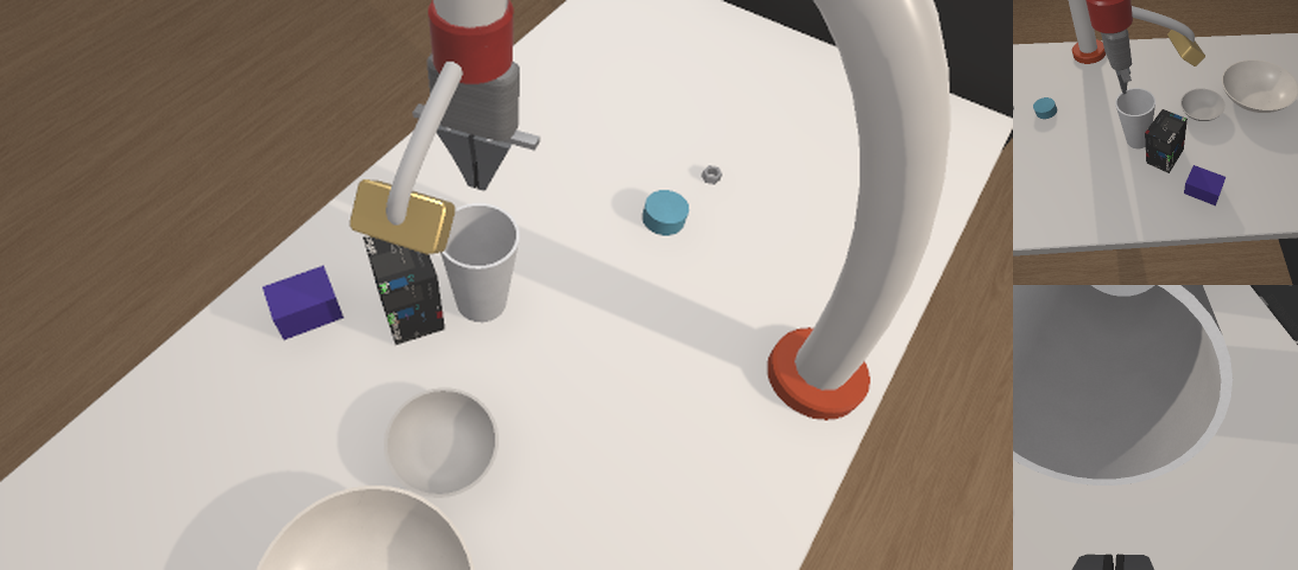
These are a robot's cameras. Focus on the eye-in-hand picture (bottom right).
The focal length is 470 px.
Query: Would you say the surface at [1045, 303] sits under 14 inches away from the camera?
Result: Yes.
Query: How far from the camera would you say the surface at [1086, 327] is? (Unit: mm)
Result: 199 millimetres.
